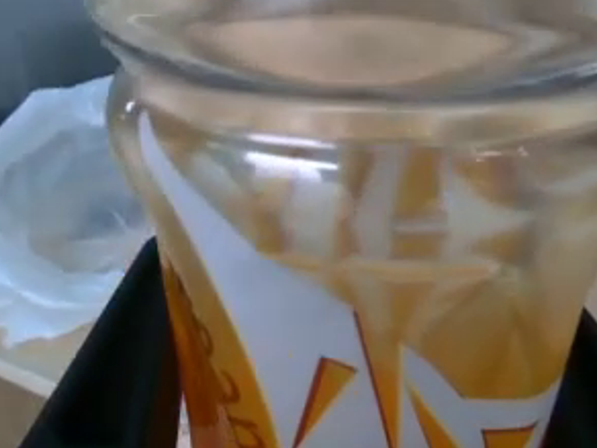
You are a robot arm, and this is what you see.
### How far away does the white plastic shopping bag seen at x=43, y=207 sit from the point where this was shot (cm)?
65.8 cm.

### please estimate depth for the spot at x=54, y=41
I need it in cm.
87.2 cm.

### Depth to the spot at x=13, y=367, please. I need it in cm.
48.0 cm.

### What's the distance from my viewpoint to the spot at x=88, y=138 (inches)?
26.5 in.

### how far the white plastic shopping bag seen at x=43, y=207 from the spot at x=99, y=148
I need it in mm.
81 mm.

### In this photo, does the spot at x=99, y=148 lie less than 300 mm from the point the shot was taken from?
Nope.

